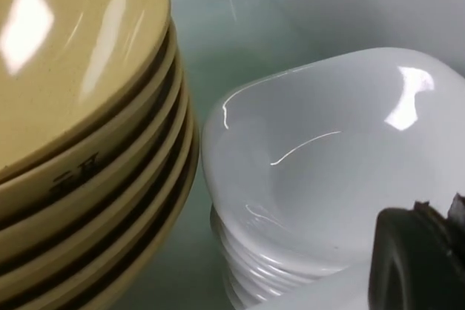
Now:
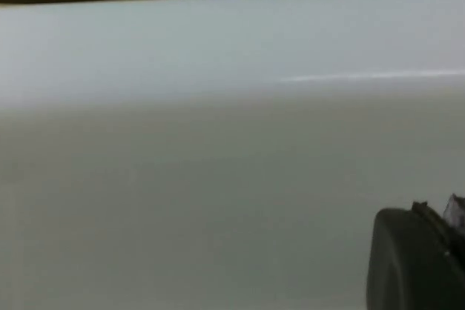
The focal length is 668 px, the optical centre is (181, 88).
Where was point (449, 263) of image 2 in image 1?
on the gripper
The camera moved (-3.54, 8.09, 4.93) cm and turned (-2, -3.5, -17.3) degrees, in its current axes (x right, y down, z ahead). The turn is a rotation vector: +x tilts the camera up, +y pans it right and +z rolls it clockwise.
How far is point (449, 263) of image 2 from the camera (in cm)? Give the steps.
In image 1: it moves with the camera, so can't triangulate
Depth ~ 9.4 cm
